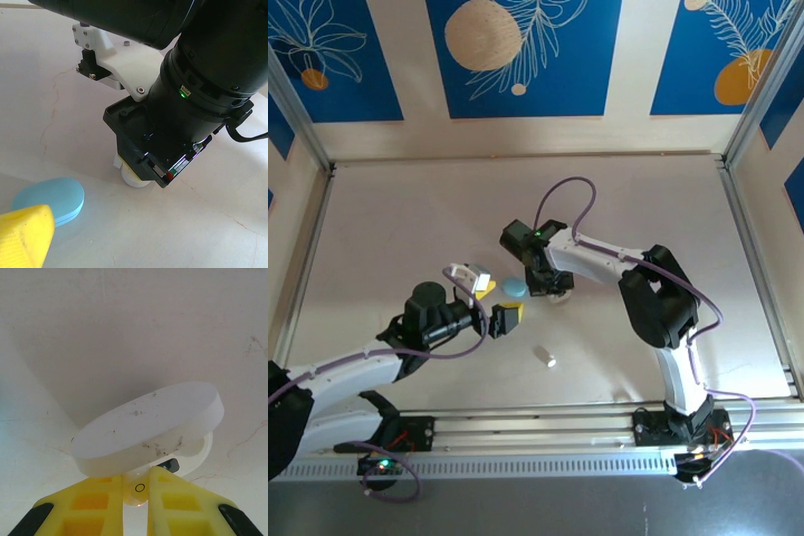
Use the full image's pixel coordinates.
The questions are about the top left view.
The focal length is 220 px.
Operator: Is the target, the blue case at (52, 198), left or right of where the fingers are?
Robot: left
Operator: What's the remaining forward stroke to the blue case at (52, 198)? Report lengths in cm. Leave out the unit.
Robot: 8
